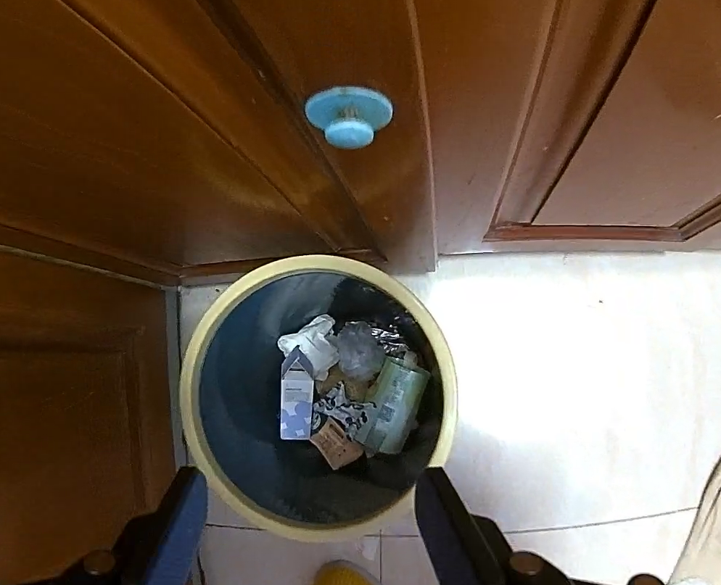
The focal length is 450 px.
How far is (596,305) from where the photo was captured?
54.3cm

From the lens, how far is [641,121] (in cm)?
20.9

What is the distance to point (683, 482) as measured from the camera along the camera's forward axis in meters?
0.49

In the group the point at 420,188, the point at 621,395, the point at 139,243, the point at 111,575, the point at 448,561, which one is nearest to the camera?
the point at 111,575

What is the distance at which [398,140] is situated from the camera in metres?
0.21

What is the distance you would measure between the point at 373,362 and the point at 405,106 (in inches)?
14.65

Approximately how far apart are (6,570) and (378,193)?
44.1cm

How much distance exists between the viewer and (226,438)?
40.7 centimetres

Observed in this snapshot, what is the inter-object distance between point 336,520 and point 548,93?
0.35m

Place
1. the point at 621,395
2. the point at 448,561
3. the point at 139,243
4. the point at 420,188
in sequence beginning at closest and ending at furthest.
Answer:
the point at 448,561, the point at 420,188, the point at 139,243, the point at 621,395

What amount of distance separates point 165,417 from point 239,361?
197mm

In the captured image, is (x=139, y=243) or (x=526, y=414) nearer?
(x=139, y=243)

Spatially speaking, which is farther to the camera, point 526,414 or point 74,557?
point 526,414

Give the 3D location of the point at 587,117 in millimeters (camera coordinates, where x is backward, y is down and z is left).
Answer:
(-215, -103, -130)

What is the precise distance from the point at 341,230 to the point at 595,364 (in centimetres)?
39.5

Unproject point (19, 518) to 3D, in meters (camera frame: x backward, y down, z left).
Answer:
(-0.276, 0.197, 0.310)

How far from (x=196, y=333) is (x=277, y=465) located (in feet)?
0.63

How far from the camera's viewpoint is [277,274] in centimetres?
37.0

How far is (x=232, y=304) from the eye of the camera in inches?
14.63

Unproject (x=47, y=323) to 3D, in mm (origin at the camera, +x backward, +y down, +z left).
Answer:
(-365, 21, 312)

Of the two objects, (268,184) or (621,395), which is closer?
(268,184)

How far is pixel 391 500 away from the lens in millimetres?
349

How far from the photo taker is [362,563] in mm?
543
